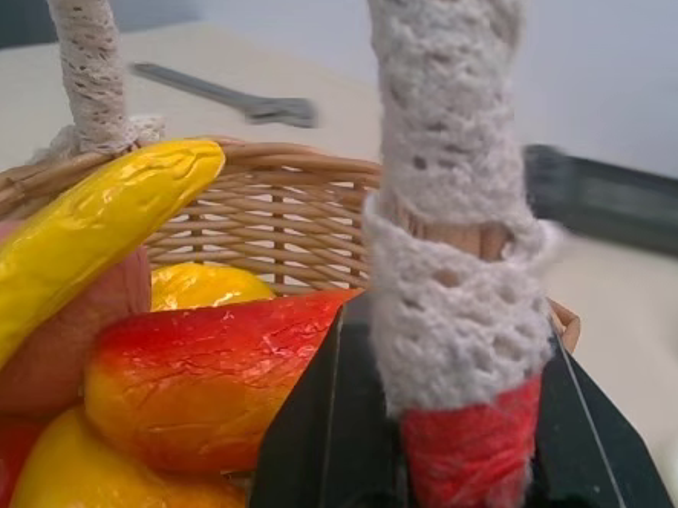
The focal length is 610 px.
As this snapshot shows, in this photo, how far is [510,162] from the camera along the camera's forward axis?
0.057 metres

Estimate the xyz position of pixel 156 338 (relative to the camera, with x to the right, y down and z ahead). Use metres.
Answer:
(-0.046, 0.021, 0.155)

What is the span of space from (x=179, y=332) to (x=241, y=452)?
3.4cm

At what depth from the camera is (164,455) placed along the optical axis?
0.150m

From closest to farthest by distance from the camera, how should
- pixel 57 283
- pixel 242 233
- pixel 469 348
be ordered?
pixel 469 348, pixel 57 283, pixel 242 233

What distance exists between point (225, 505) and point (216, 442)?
0.017 meters

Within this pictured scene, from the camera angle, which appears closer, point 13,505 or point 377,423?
point 377,423

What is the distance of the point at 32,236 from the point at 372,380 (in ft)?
0.323

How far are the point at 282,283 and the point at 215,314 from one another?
0.389 ft

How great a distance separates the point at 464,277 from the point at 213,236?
0.216 meters

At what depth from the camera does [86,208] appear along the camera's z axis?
13.5 centimetres

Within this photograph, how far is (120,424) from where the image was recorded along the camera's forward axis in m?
0.149

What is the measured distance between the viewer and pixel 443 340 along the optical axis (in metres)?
0.055

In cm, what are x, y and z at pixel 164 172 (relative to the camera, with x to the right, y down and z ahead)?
(-3.9, -1.8, 13.9)

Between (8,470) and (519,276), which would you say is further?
(8,470)

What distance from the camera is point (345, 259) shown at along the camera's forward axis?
0.272m

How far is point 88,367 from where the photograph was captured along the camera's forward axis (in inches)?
6.17

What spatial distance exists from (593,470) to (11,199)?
0.195 metres

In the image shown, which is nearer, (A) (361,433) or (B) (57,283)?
(A) (361,433)

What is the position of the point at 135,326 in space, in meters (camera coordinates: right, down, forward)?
(-0.052, 0.019, 0.159)

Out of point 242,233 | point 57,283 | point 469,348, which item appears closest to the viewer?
point 469,348

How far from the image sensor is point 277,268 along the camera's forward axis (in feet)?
0.896

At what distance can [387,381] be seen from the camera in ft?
0.196
